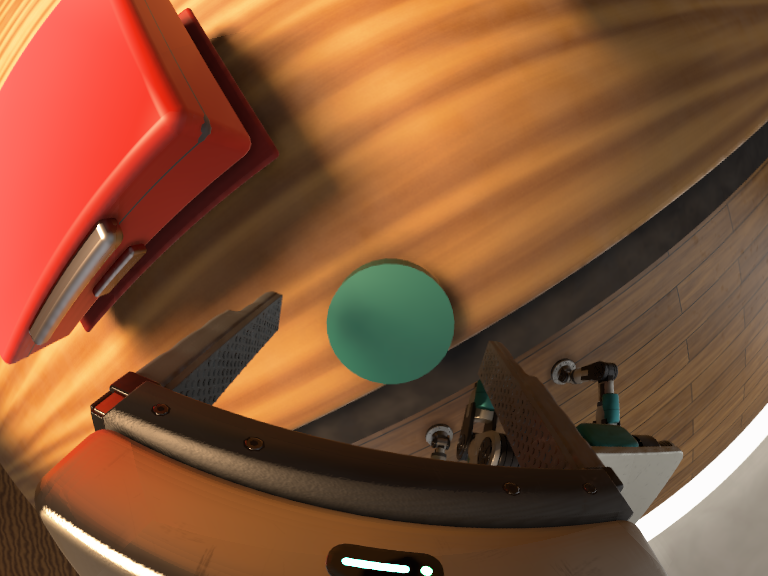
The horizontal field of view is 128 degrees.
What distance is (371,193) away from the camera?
26.8cm

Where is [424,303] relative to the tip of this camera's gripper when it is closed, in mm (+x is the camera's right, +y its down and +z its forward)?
(31, -18, 53)

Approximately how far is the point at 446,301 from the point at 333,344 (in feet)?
0.31

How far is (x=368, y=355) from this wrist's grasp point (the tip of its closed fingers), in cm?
7.0

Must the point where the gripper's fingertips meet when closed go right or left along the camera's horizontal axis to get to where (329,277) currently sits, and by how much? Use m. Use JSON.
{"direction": "left", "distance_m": 0.045}

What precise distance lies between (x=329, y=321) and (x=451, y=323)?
95 mm

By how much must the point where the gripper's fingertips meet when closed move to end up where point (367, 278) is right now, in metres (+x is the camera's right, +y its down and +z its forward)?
(-0.012, -0.036, 0.050)

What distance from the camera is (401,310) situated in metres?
0.26

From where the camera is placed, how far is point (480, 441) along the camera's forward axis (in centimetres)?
62.7

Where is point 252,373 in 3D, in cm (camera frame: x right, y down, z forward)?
(-12.7, 8.3, 30.9)

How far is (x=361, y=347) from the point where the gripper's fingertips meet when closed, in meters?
0.07

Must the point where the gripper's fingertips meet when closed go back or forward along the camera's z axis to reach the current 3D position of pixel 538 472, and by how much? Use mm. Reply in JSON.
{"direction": "back", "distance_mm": 134}

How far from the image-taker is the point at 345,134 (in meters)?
0.26

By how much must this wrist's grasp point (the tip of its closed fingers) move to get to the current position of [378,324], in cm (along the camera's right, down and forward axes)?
(-0.4, -0.1, 5.8)

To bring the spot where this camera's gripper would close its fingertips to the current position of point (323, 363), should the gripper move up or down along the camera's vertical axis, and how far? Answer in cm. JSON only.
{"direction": "down", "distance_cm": 3.9}

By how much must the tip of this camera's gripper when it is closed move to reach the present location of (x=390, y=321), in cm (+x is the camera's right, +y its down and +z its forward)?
(0.6, -0.4, 5.7)

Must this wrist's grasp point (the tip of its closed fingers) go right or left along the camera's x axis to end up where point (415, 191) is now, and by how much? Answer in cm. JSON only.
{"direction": "right", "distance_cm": 2.6}

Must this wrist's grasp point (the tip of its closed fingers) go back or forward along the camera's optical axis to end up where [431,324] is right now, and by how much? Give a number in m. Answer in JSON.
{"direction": "forward", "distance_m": 0.057}

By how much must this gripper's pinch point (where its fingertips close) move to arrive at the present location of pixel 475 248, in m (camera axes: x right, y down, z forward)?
(0.076, -0.062, 0.070)

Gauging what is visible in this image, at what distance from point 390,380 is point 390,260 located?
9.8 cm
